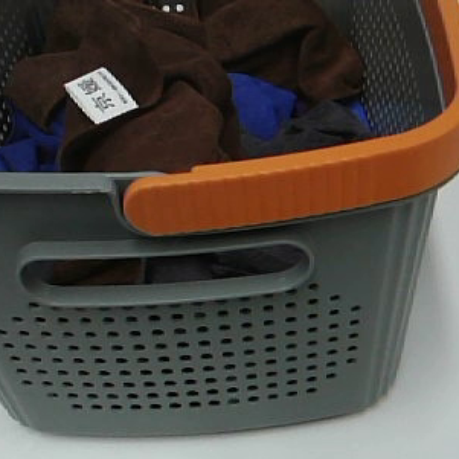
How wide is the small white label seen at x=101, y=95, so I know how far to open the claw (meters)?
Roughly 0.028 m.
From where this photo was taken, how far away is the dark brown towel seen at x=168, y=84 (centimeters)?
Roughly 43.7 cm.
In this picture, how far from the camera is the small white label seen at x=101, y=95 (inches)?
Roughly 16.3 in.
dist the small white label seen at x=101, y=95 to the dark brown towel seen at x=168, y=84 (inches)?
Roughly 1.7 in.
